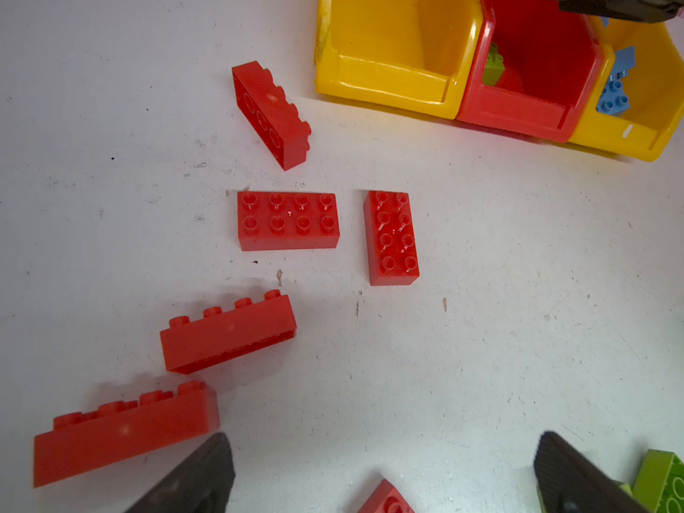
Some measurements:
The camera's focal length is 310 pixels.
1. Pulling the red lego at 93,439 toward the side edge of the photo it's farthest from: right or left?
right
2. Using the usual image convention with the origin at the top-left corner, which has a greater row index: the red lego at 93,439 or the studs-up red brick at 283,219?
the red lego
3. If you moved straight from the lens to each object at the same pace, which trip, to the red lego at 93,439 or the studs-up red brick at 283,219, would be quicker?
the red lego
4. Does the red lego at 93,439 lie within pixel columns 0 to width / 2?
yes
5. In a nearest-first ordering of the studs-up red brick at 283,219 and the red lego at 93,439 by distance from the camera, would placing the red lego at 93,439 second be correct or wrong?
wrong
